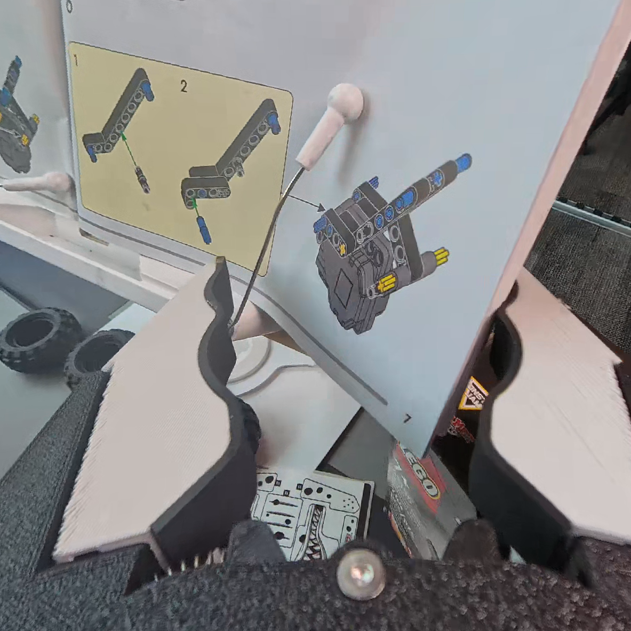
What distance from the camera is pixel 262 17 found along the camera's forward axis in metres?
0.128

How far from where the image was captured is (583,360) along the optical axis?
84mm

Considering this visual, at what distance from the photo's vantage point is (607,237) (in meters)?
1.327

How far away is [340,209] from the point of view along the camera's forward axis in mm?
130

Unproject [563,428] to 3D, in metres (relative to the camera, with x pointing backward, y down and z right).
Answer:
(-0.071, 0.019, 0.044)

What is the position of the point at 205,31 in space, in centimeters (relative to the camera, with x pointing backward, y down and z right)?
(-14.0, -9.2, -3.4)

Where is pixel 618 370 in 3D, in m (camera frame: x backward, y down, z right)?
(-0.080, 0.011, 0.062)

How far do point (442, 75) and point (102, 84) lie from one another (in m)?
0.132

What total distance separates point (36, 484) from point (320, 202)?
0.098 metres

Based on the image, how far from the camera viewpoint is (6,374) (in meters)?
0.378

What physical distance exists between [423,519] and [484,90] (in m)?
0.166

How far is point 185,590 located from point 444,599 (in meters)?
0.030

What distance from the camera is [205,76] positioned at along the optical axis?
0.477 ft

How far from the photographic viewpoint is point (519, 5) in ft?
0.277

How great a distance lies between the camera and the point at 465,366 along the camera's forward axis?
108 millimetres

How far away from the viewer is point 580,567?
0.184ft
